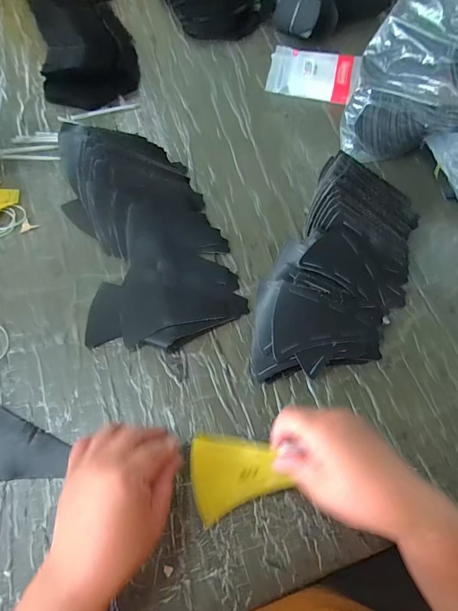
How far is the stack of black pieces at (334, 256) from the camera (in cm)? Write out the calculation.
Opposite edges: (371, 170), (260, 382)
Actual span ≈ 29.4 cm
Apparent span = √((371 - 260)² + (382 - 170)²) = 239 px
Focal length ≈ 360 px
Depth = focal length × actual span / apparent span = 360 × 29.4 / 239 = 44.3 cm
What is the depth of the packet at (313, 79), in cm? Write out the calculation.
Opposite edges: (269, 67), (356, 82)
Actual span ≈ 15.6 cm
Apparent span = √((356 - 269)² + (82 - 67)²) = 88 px
Depth = focal length × actual span / apparent span = 360 × 15.6 / 88 = 63.8 cm
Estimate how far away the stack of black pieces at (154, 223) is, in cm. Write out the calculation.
Opposite edges: (135, 134), (135, 348)
Actual span ≈ 27.3 cm
Apparent span = 348 - 134 = 214 px
Depth = focal length × actual span / apparent span = 360 × 27.3 / 214 = 45.9 cm
